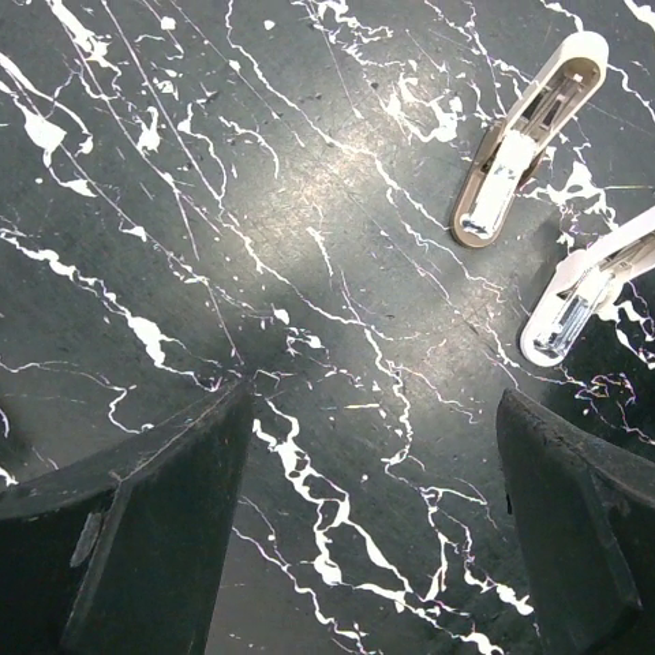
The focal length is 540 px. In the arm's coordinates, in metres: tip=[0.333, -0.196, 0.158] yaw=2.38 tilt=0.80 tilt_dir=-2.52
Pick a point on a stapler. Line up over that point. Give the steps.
Stapler: pixel (513, 146)
Spot straight below the gripper: (325, 342)
Offset right in the image ≈ 0.094 m
Offset up in the image ≈ 0.102 m
Image right, in the arm's axes = (cos(yaw), sin(yaw)) = (cos(2.38), sin(2.38)) = (-0.724, 0.690)
Image up, in the arm's axes = (-sin(yaw), cos(yaw)) = (-0.690, -0.724)
Move = offset right × image right + offset up × image up = 0.094 × (-0.724, 0.690) + 0.102 × (-0.690, -0.724) = (-0.138, -0.009) m
New position = tip + move = (0.333, -0.196) + (-0.138, -0.009) = (0.195, -0.205) m
Length of the move = √((-0.138)² + (-0.009)²) = 0.138 m
Lined up before the move (within 0.02 m)? 0.138 ≥ 0.02, so no
